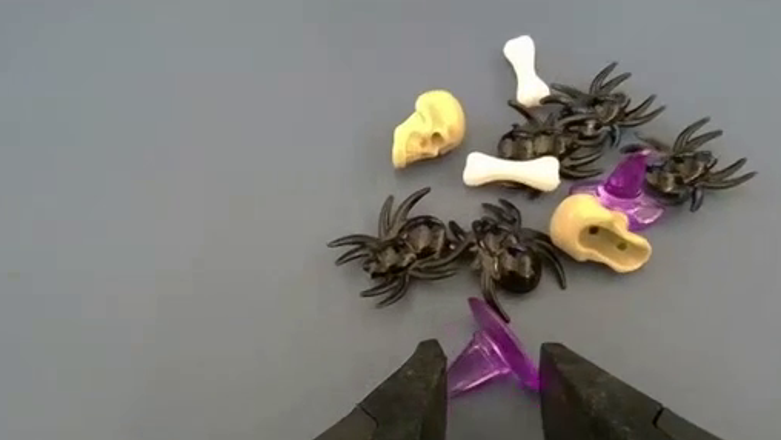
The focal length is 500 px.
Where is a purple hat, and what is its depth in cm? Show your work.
Position in the image: (489, 362)
Opposite edges: (487, 302), (493, 380)
Size in pixels = √((493 - 487)² + (380 - 302)²) = 78 px
Real size ≈ 1.8 cm
Distance from the camera = focal length × real size / size in pixels = 500 × 1.8 / 78 = 11.5 cm
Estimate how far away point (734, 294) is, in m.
0.120
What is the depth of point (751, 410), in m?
0.108
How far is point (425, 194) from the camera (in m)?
0.132
